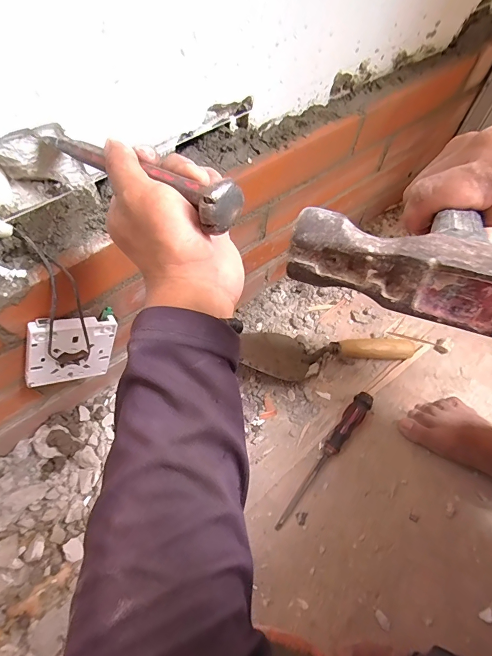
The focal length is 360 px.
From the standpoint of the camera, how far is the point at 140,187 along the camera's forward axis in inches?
7.66

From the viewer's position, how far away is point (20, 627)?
42.6 cm

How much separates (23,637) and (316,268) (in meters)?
0.558

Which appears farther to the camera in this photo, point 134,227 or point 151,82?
point 151,82

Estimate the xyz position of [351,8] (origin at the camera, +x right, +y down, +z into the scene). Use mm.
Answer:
(111, -337, 380)

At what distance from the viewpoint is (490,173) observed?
0.192 metres

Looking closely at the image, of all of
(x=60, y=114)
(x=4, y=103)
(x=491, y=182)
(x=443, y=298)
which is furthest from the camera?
(x=60, y=114)

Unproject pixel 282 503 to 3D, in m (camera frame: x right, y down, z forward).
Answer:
(0.051, 0.243, 0.500)

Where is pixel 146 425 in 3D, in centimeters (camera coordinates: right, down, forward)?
(-5.0, 4.8, 17.9)

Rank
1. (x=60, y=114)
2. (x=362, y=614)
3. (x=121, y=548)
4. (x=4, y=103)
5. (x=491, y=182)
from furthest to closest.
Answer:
(x=362, y=614) > (x=60, y=114) > (x=4, y=103) > (x=491, y=182) > (x=121, y=548)

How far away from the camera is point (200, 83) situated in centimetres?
33.8

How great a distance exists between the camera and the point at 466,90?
61.8cm

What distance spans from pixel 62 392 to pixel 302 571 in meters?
0.396

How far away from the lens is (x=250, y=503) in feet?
1.663

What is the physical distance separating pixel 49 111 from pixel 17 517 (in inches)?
19.09

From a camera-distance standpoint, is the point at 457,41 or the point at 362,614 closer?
the point at 362,614

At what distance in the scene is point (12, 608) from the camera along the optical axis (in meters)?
0.434

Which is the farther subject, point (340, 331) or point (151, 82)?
point (340, 331)

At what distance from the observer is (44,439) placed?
1.629ft

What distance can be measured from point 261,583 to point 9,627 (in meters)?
0.303

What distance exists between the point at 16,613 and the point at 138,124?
22.23 inches

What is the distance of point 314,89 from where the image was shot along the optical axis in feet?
1.412

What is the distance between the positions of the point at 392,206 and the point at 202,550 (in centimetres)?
75.9
